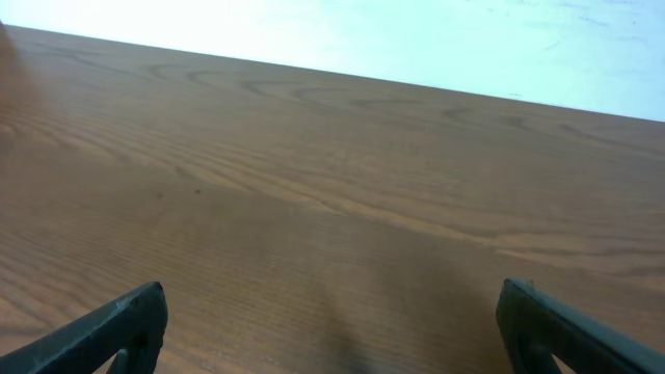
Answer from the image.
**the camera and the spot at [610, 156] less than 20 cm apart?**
No

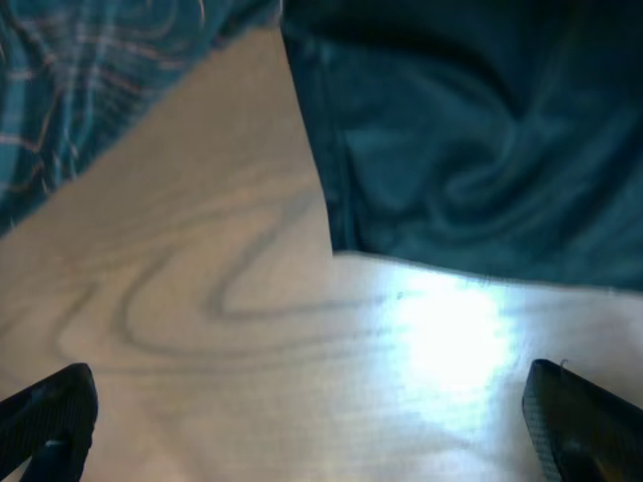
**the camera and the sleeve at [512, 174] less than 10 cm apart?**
No

